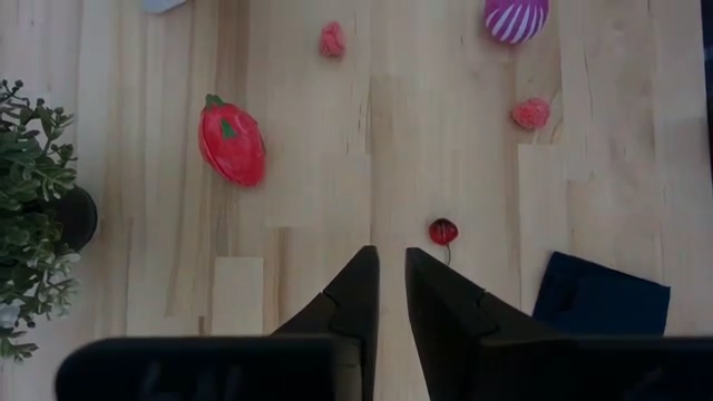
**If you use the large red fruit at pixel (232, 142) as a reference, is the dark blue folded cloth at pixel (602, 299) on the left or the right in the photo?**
right

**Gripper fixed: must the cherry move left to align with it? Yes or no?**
yes

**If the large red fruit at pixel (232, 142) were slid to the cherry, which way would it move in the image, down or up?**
down

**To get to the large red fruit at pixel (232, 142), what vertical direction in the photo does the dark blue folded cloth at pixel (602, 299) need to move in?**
up

